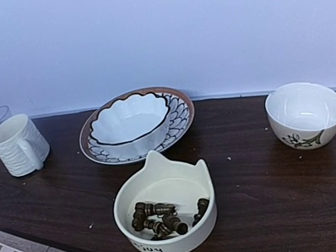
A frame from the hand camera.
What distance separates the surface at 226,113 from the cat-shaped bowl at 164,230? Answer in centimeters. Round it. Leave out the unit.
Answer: 26
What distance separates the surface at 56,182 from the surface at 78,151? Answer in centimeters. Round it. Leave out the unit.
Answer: 8
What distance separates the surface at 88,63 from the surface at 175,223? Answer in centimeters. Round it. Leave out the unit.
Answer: 42
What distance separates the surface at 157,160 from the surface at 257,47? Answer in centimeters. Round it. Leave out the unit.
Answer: 29
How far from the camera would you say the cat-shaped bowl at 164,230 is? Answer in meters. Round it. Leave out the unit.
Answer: 0.32
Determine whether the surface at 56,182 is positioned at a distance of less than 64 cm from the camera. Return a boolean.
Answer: True
